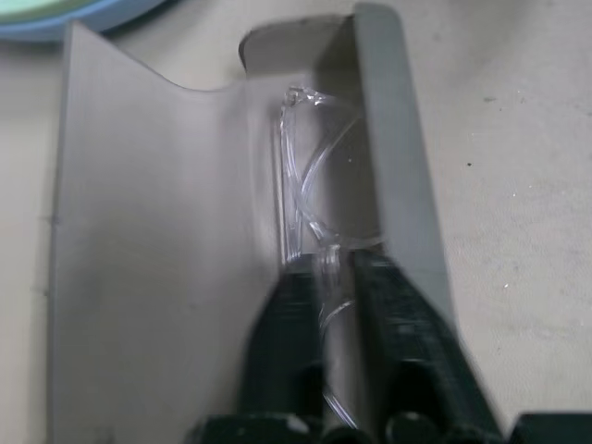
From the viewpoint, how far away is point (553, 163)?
0.13 m

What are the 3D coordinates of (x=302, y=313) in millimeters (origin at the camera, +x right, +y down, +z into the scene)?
(1, 17, 70)

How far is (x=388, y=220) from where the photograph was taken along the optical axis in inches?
4.13

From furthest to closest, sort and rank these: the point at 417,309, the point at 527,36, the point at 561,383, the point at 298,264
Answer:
the point at 527,36 > the point at 561,383 > the point at 298,264 > the point at 417,309

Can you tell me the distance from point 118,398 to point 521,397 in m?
0.12

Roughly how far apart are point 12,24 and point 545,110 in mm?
215

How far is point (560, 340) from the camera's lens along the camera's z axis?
118mm

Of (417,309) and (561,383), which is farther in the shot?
(561,383)

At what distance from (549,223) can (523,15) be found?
8.5 cm

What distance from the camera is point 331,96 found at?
13.2 centimetres

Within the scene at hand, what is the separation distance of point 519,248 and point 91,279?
13.8cm

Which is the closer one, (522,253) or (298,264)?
(298,264)

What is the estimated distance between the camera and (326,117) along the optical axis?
131 mm

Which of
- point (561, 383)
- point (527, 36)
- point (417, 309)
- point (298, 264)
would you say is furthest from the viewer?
point (527, 36)

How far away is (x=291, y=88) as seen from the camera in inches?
5.28

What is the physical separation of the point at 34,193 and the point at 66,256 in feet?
0.23

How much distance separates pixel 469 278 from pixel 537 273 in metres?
0.02

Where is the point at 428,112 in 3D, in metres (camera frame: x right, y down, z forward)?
(0.050, -0.043, 0.139)

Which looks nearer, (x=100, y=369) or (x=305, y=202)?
(x=100, y=369)

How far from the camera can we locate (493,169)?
13.2cm

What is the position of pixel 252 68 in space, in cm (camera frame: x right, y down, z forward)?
(-1.7, -5.9, 13.9)

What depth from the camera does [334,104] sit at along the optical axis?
5.16 inches

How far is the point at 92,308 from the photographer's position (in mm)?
102
